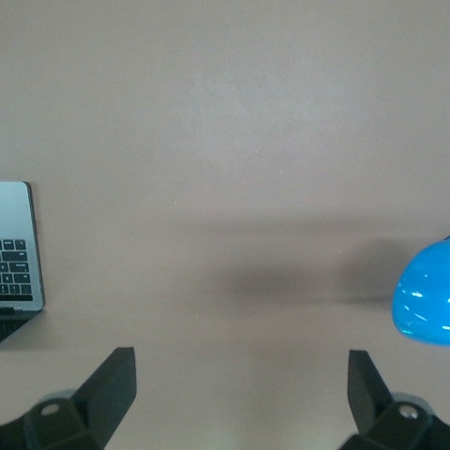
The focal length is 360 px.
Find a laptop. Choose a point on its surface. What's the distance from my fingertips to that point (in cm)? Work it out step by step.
Where the fingertips would meet: pixel (245, 358), depth: about 16.4 cm
Laptop: pixel (6, 295), depth: about 58.7 cm
Ahead = object depth - fingertip depth = 58.7 - 16.4 = 42.3 cm
Right of the fingertips: about -42.0 cm
Down from the fingertips: about 5.4 cm
Total distance = sqrt(ahead^2 + right^2 + down^2) = sqrt(42.3^2 + (-42.0)^2 + 5.4^2) = 59.9 cm
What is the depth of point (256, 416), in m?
0.634
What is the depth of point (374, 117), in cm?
53.9
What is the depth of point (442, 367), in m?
0.614
